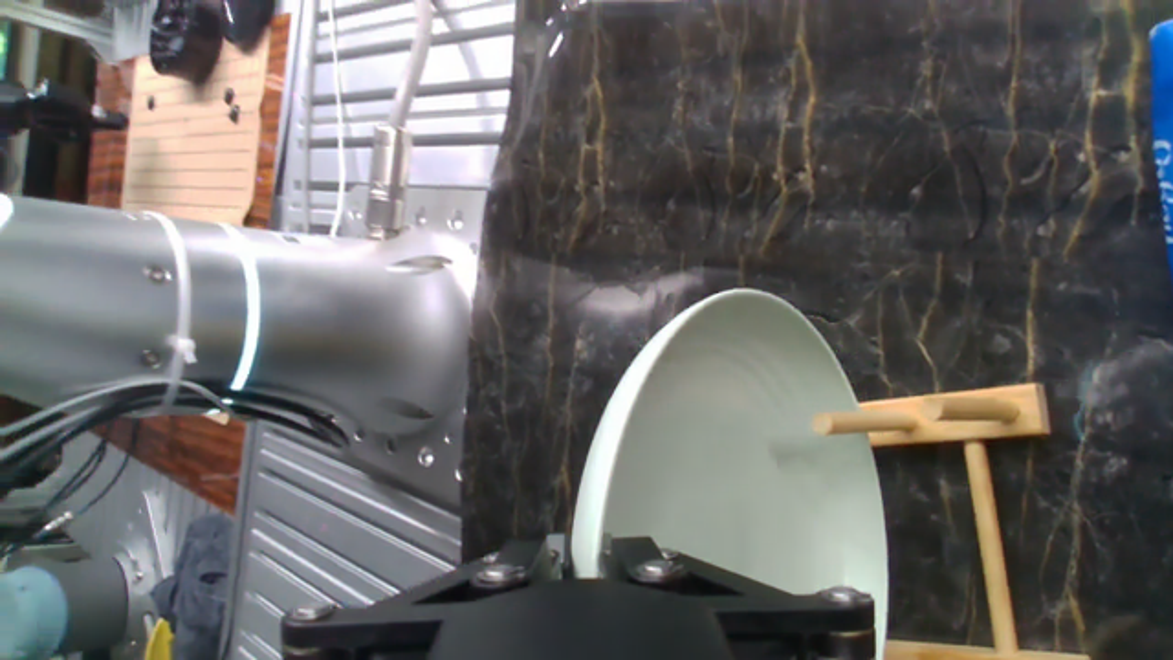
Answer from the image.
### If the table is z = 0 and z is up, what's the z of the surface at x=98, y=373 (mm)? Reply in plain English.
Its height is 238 mm.

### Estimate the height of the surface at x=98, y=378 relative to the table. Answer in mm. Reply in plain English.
Its height is 238 mm.

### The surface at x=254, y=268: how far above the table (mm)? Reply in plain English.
Its height is 160 mm.

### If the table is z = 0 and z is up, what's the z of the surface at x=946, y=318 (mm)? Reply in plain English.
Its height is 0 mm.

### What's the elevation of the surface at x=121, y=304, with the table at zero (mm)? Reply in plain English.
It's 233 mm up.

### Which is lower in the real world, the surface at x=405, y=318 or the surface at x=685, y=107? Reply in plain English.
The surface at x=685, y=107 is lower.

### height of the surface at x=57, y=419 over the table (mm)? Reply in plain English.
Its height is 250 mm.

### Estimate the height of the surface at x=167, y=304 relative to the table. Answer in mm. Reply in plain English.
Its height is 211 mm.

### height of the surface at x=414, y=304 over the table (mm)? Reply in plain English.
Its height is 51 mm.

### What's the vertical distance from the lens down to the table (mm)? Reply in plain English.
It's 404 mm up.

